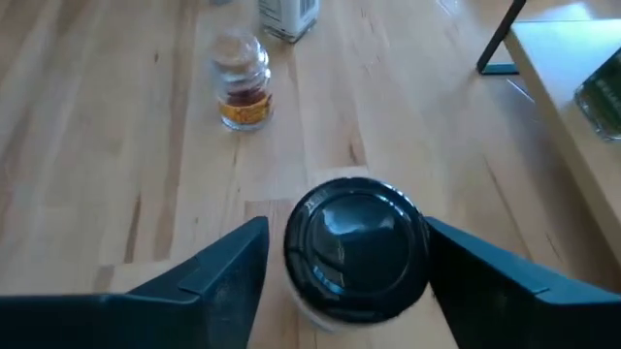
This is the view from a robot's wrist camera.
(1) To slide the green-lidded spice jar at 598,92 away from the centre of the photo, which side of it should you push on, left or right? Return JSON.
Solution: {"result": "left"}
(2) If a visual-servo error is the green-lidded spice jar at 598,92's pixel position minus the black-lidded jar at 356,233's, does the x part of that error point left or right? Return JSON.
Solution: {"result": "right"}
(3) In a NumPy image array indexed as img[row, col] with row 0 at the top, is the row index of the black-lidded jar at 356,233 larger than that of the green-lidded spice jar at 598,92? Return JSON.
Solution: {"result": "yes"}
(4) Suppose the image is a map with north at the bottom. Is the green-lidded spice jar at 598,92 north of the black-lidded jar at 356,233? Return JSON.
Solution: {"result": "no"}
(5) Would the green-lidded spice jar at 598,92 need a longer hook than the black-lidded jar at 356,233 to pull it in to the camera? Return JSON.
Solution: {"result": "yes"}
